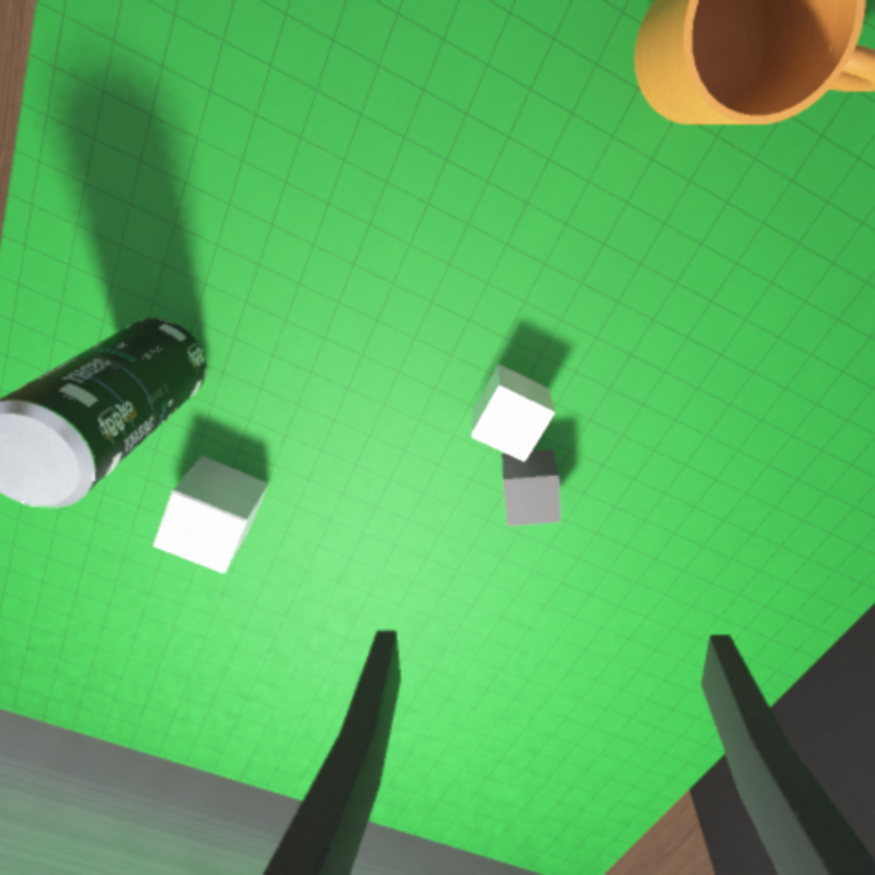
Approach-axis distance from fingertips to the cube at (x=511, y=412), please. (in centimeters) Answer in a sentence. Only counting the approach direction, the cube at (x=511, y=412) is forward of the fingertip plane by 23.0 centimetres.
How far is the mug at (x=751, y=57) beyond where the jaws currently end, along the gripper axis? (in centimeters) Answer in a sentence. The fingertips would draw level with the mug at (x=751, y=57) after a forward move of 26.3 centimetres.
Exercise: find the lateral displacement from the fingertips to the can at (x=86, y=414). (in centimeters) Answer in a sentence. Lining my fingers up with the can at (x=86, y=414) takes a sideways move of 19.5 centimetres to the left.
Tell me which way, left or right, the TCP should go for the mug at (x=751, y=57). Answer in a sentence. To reach the mug at (x=751, y=57), the hand has to go right.
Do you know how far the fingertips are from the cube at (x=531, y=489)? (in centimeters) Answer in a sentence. Measured at the fingertips, my distance to the cube at (x=531, y=489) is 25.0 centimetres.
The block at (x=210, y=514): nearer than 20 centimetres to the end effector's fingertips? No
